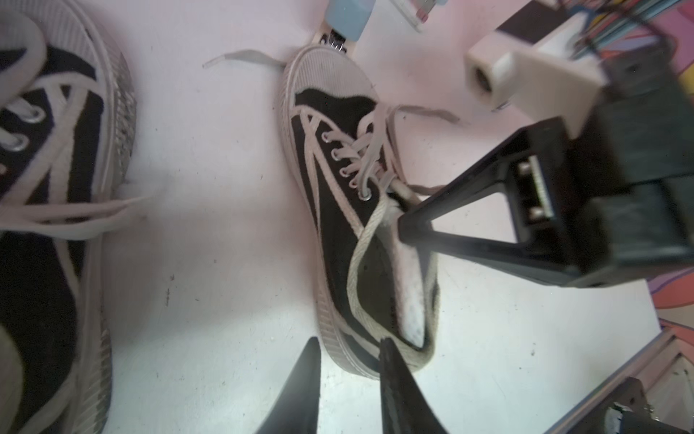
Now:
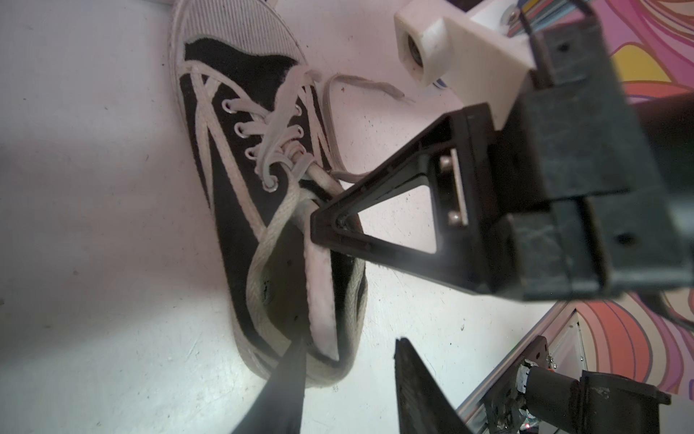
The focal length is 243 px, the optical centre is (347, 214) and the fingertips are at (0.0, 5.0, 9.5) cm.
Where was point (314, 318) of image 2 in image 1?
[404, 303]
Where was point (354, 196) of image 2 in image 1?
[437, 202]
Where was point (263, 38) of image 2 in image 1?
[348, 84]
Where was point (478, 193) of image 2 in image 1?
[559, 189]
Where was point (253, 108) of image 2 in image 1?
[343, 138]
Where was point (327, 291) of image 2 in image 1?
[416, 281]
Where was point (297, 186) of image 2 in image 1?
[386, 195]
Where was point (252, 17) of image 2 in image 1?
[340, 70]
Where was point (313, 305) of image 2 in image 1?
[403, 292]
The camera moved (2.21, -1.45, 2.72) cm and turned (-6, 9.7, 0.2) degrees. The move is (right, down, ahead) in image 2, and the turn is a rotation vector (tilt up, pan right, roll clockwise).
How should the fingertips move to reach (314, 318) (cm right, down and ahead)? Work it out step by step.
Same point in image 1: (404, 303)
Lens distortion: small
Without the rotation = (404, 303) rotated by (6, -9.7, -0.2) degrees = (361, 273)
Shift in x = 361 - 314 = 47 px
Pixels from centre = 361 - 347 = 14 px
Depth = (focal length · move right - pixels from centre · move ahead) / shift = (243 · 2.21 - 14 · 2.72) / 47 = (537.03 - 38.08) / 47 = 498.95 / 47 = 10.6 cm
Right of the camera ≈ -1.4 cm
Down from the camera ≈ 4.3 cm
From the fingertips = (right, down, depth) - fingertips = (-1.4, 4.3, 10.6) - (0.0, 5.0, 9.5) = (-1.4, -0.7, 1.1) cm
If I closed now, would that point be between the fingertips? maybe
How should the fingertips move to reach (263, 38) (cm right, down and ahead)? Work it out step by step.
Same point in image 1: (348, 84)
Lens distortion: small
Without the rotation = (348, 84) rotated by (6, -9.7, -0.2) degrees = (305, 47)
Shift in x = 305 - 263 = 42 px
Pixels from centre = 305 - 347 = -42 px
Depth = (focal length · move right - pixels from centre · move ahead) / shift = (243 · 2.21 - (-42) · 2.72) / 42 = (537.03 - (-114.24)) / 42 = 651.27 / 42 = 15.5 cm
Right of the camera ≈ -5.4 cm
Down from the camera ≈ -10.5 cm
From the fingertips = (right, down, depth) - fingertips = (-5.4, -10.5, 15.5) - (0.0, 5.0, 9.5) = (-5.4, -15.5, 6.0) cm
If I closed now, would that point be between the fingertips? no
